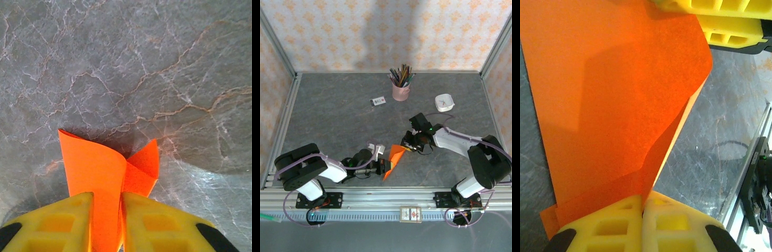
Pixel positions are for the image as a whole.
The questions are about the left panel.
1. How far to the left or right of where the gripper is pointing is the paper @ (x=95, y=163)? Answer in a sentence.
Measured left/right from the fingertips, the paper @ (x=95, y=163) sits 0.008 metres left.
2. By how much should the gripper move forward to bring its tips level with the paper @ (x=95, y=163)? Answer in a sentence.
Ignoring sideways offset, the paper @ (x=95, y=163) is ahead of the fingertips along the gripper's pointing direction by 0.037 metres.
